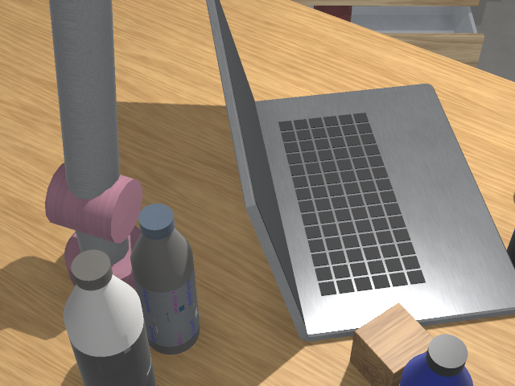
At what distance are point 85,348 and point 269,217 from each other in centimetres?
20.1

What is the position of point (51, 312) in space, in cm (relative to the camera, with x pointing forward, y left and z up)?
(84.9, 21.3, -12.4)

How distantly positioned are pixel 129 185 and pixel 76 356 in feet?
0.57

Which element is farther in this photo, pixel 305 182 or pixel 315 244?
pixel 305 182

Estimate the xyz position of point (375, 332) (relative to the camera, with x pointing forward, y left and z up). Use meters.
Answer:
(0.768, -0.110, -0.131)

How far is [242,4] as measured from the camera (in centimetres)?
120.6

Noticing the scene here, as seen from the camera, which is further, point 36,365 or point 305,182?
point 305,182

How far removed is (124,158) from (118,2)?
32.2 cm

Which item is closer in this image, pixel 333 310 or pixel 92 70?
pixel 92 70

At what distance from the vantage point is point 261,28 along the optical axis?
3.830ft

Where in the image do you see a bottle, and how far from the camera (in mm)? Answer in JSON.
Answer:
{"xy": [165, 281], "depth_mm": 724}

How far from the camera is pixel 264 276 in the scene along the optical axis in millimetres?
880

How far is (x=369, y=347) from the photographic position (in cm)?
75.8

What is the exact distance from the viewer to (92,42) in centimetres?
67.6

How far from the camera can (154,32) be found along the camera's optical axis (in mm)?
1162

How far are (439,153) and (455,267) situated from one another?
169 mm

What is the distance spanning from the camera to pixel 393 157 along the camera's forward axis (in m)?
0.98

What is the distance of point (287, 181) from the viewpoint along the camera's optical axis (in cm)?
95.5
